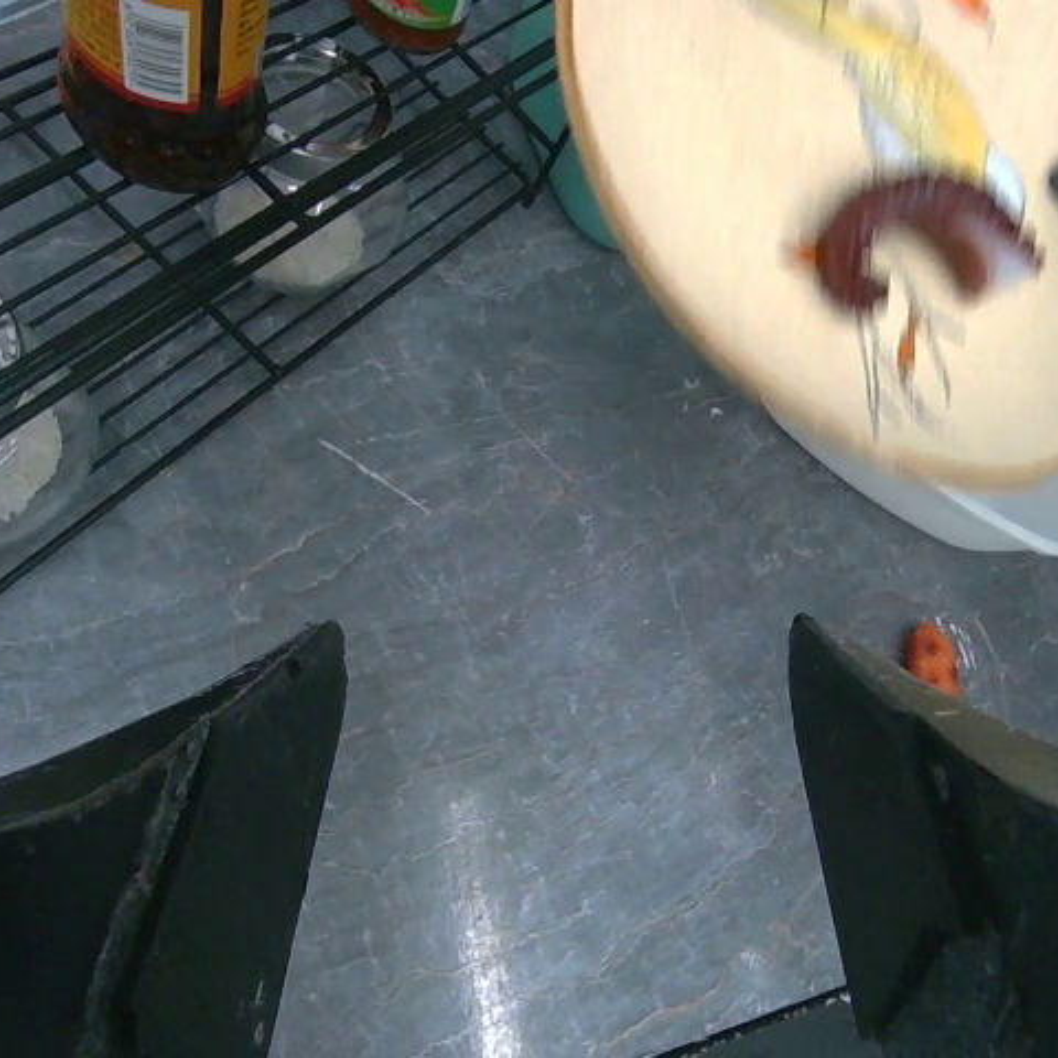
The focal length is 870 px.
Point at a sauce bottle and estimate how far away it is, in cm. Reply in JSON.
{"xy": [159, 76], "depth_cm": 25.8}
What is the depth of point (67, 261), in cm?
42.5
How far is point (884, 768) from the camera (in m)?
0.10
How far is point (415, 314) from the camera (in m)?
0.50
